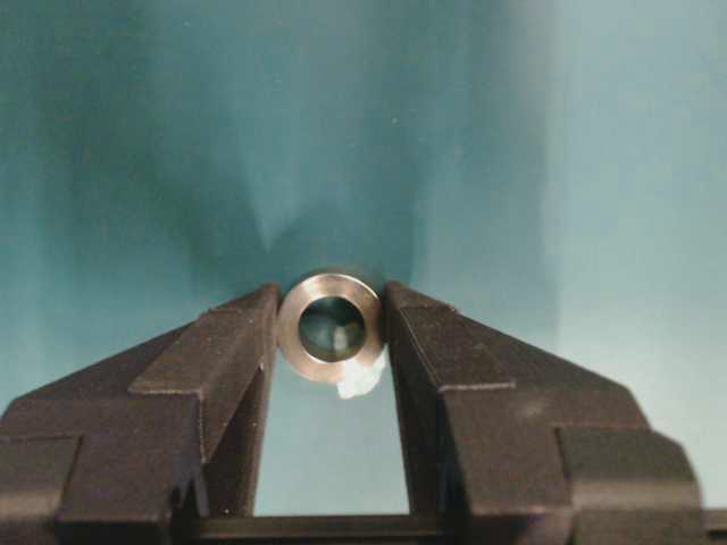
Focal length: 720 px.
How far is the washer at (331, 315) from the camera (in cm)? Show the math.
Physical span ≈ 2.5 cm
Endpoints: (331, 271), (331, 382)
Span in pixels = 382 - 271 = 111 px
Distance from the camera = focal length × physical span / span in pixels = 720 × 2.5 / 111 = 16.2 cm
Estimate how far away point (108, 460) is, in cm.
8.6
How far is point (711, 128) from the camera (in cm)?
16.5
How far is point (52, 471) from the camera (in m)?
0.083
